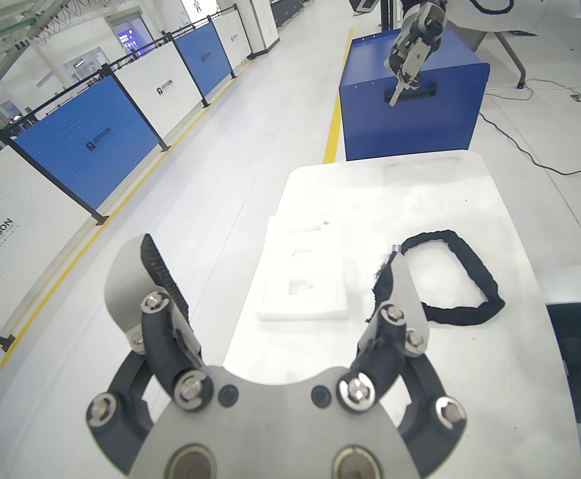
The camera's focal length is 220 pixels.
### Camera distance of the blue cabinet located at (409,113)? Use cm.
65.9

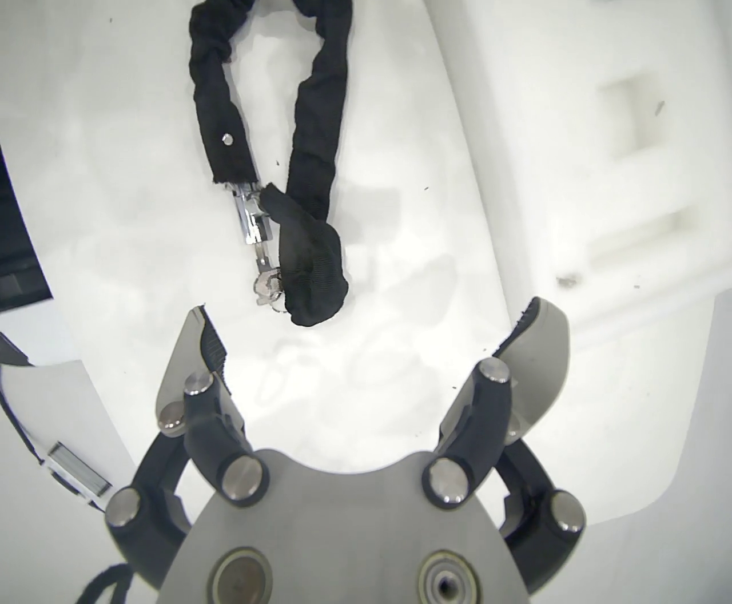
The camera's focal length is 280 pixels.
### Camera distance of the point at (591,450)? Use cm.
26.5

